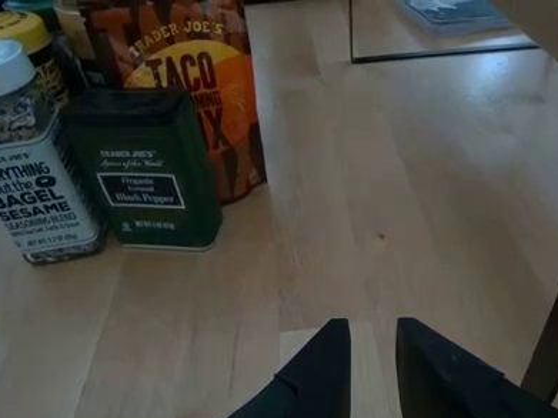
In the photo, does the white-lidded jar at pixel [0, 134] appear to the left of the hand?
yes

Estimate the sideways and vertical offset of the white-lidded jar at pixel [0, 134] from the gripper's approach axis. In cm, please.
Left 15.9cm, up 3.5cm.

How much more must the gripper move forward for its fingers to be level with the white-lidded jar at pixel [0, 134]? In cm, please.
Roughly 11.8cm.

